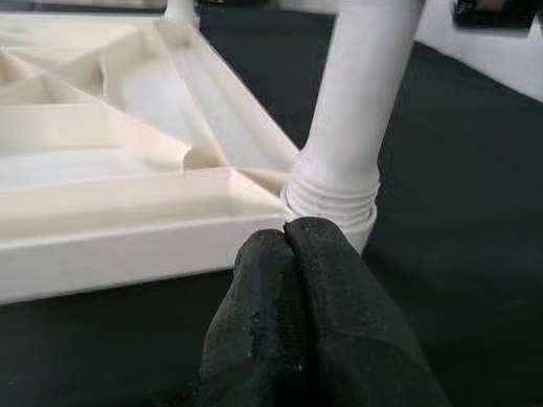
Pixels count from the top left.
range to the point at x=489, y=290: 26.1cm
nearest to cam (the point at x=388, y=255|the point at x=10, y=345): the point at x=10, y=345
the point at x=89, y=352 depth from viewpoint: 19.2cm
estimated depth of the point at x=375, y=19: 17.7cm
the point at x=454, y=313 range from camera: 24.2cm
